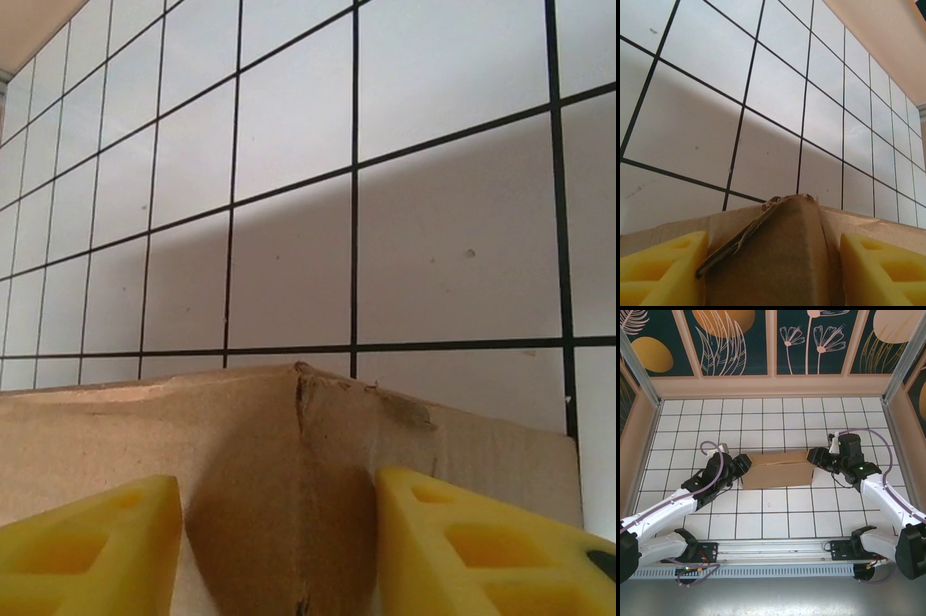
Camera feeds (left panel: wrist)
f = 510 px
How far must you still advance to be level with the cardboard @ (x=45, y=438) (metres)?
0.044 metres.
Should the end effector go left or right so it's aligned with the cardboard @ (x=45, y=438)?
Left.
